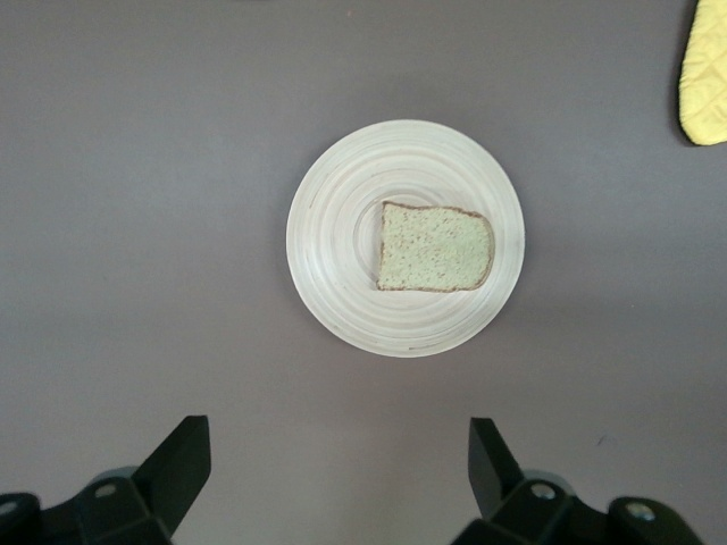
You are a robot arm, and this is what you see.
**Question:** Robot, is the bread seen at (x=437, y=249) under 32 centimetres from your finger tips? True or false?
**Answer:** False

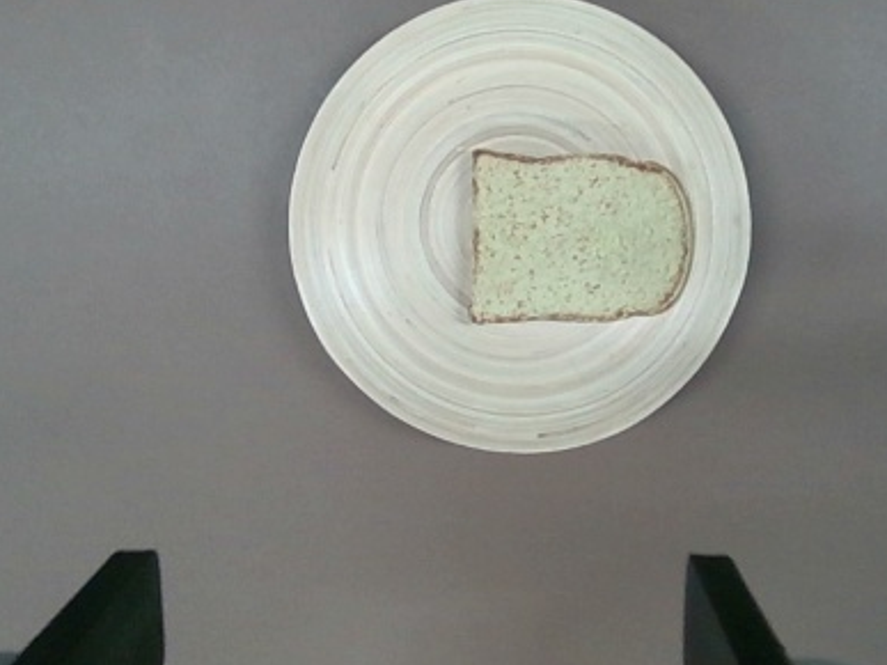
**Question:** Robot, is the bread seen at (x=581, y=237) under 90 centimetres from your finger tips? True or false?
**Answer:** True

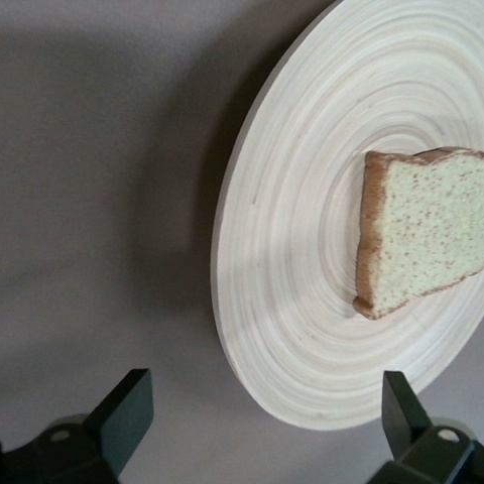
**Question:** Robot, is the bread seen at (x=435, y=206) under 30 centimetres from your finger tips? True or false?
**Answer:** True

